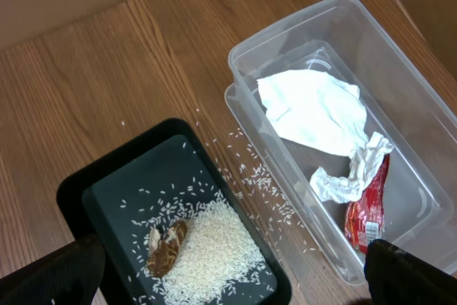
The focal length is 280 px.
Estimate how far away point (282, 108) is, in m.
0.39
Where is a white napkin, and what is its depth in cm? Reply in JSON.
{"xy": [316, 111], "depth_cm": 39.0}
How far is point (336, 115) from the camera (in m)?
0.39
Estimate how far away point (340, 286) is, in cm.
35.5
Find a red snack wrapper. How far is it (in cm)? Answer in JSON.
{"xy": [364, 224], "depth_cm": 34.3}
